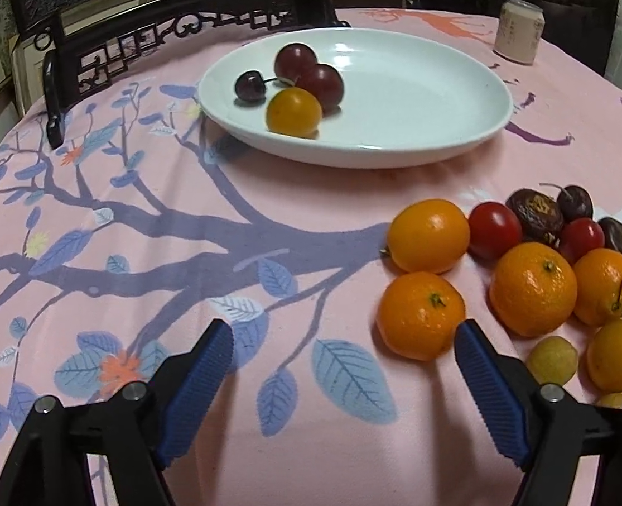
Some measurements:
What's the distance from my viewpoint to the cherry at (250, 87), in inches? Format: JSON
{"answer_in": 9.5}
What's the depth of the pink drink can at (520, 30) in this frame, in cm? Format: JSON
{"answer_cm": 32.4}
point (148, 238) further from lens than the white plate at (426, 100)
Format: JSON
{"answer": false}
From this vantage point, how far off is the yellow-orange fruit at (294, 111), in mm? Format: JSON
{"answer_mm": 201}
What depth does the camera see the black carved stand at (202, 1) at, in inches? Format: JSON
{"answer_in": 12.6}
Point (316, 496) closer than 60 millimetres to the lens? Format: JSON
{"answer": false}
